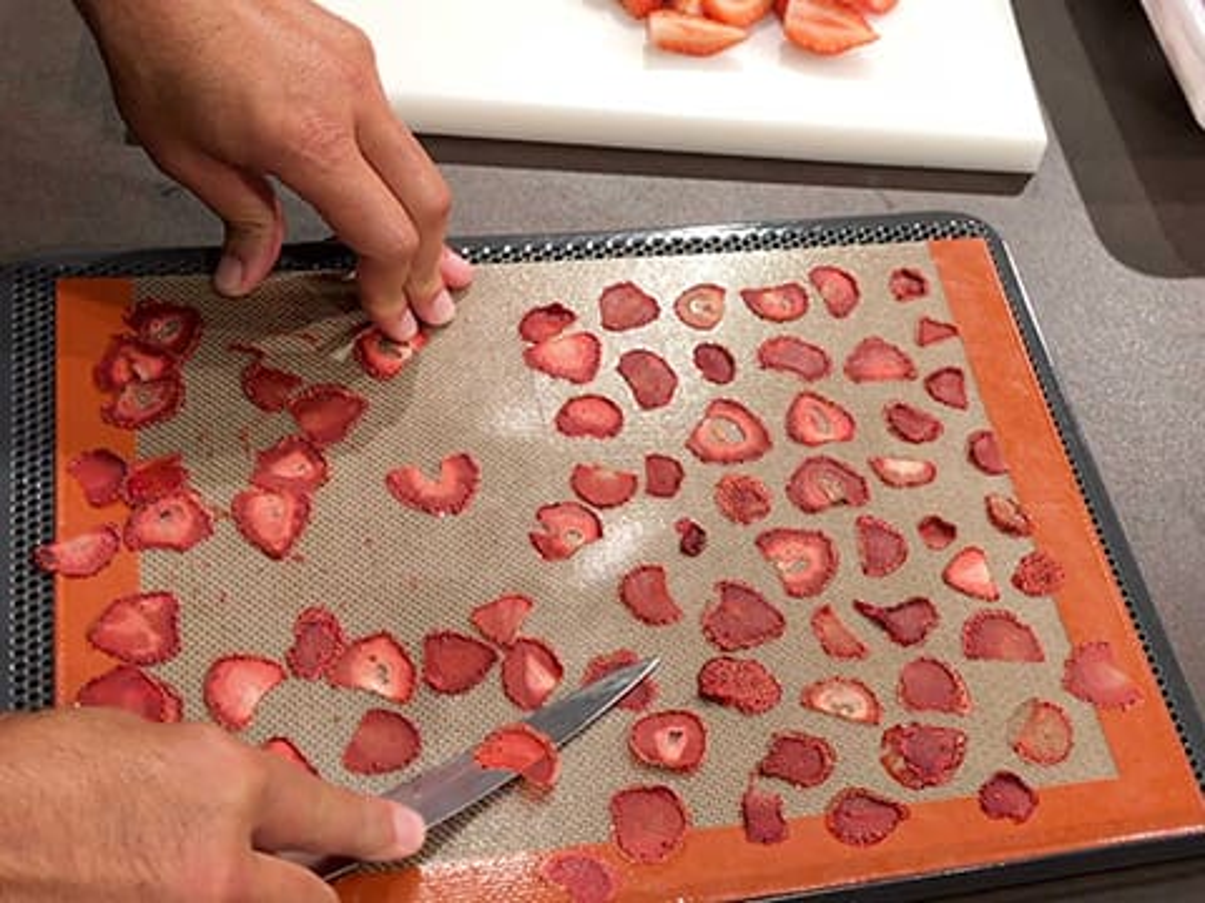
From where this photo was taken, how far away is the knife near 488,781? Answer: 0.73 metres.
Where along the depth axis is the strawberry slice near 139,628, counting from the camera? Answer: 0.75 metres.
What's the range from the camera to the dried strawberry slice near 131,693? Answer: 0.74 metres.
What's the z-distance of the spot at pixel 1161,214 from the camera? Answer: 0.96 metres.
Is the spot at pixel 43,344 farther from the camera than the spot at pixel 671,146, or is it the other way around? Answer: The spot at pixel 671,146.
